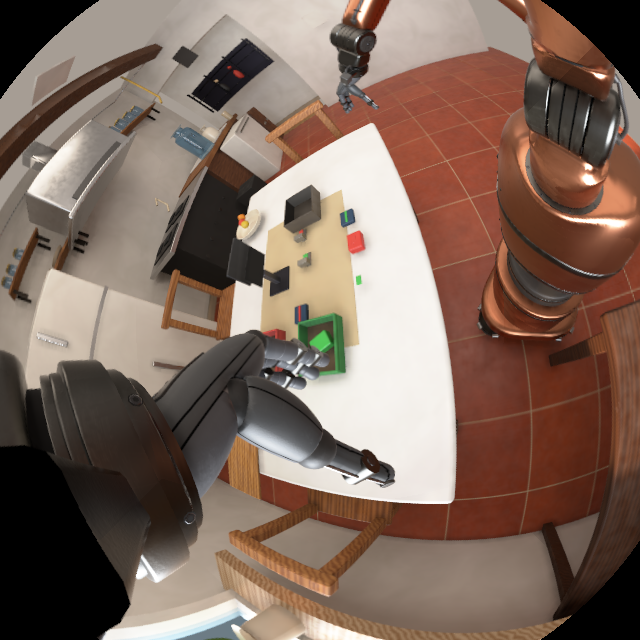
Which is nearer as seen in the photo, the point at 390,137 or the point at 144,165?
the point at 390,137

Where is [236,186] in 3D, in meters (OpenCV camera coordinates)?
(-1.059, -1.694, 2.511)

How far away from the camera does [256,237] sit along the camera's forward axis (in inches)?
42.14

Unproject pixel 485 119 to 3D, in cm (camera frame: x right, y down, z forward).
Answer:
(148.1, -179.4, 115.6)

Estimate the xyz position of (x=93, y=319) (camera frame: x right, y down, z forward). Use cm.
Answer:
(-148.5, -0.3, 102.5)

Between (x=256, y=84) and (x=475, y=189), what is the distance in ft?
14.08

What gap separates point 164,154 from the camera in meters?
2.28

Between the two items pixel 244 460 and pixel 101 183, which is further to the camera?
pixel 101 183

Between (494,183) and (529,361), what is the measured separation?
1.19 meters

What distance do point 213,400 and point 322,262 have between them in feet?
2.40

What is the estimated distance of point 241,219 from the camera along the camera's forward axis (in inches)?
41.38

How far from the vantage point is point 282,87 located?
273.6 cm

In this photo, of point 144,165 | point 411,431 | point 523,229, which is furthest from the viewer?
point 144,165

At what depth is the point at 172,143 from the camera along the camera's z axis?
238.2 centimetres

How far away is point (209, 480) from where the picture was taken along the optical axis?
52 mm

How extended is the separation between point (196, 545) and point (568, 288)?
1.96 m

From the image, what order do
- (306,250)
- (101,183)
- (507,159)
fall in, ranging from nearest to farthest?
(507,159) < (306,250) < (101,183)

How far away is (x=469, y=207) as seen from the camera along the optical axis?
1.20 m

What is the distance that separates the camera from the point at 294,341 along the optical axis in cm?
15.2

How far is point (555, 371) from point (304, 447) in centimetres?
137.8

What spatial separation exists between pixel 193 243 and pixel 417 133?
7.783 feet

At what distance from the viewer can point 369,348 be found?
1.935ft

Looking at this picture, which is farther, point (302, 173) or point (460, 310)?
point (460, 310)
